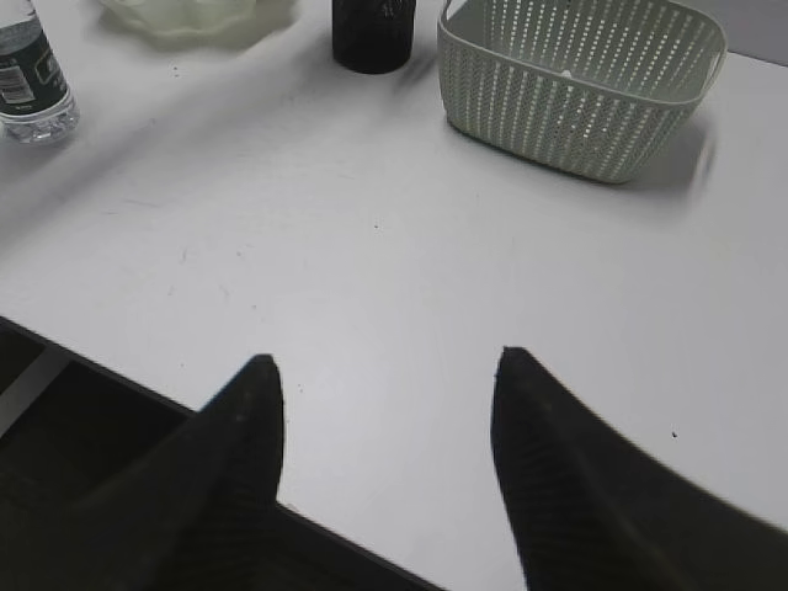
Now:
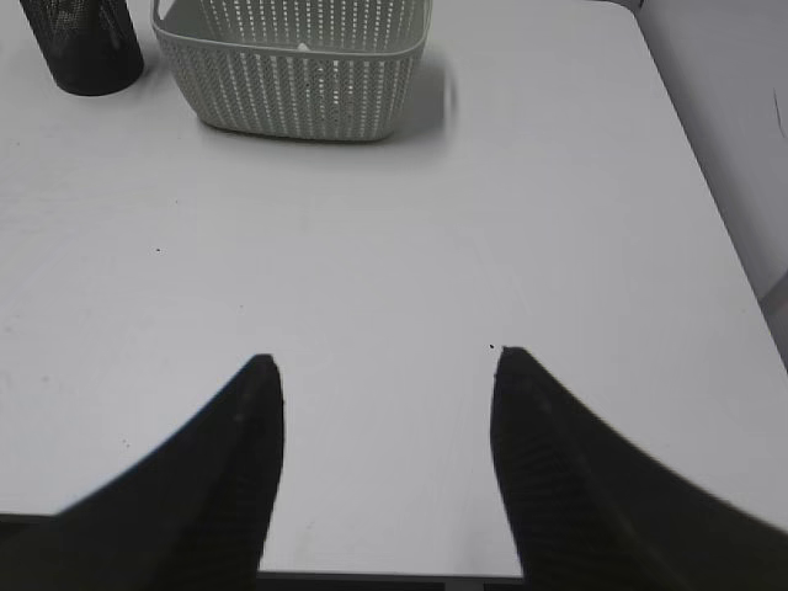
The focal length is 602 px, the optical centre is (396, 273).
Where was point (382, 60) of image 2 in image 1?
[649, 106]
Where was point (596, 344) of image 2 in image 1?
out of view
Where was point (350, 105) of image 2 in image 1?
[598, 142]
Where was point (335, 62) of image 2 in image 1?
[600, 96]
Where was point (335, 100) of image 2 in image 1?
[585, 133]
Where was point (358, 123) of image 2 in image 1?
[600, 162]
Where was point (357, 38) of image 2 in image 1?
[623, 78]
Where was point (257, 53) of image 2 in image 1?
[526, 70]
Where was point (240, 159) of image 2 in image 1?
[472, 165]
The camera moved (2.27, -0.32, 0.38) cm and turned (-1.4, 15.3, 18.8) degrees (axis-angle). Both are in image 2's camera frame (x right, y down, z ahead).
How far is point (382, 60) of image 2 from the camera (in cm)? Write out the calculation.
Same point in image 1: (649, 106)
Lens distortion: small
Without the rotation = (649, 106) rotated by (1.4, -15.3, -18.8) degrees = (415, 57)
Parallax in x = 415 - 382 = 33 px
Pixels from centre = 415 - 396 = 19 px
Depth = (focal length · move right - pixels from centre · move ahead) / parallax = (602 · 2.27 - 19 · 0.38) / 33 = (1366.54 - 7.22) / 33 = 1359.32 / 33 = 41.2 cm
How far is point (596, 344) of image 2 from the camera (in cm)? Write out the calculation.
Same point in image 1: out of view, so can't triangulate
Depth by eye ≈ 37.7 cm
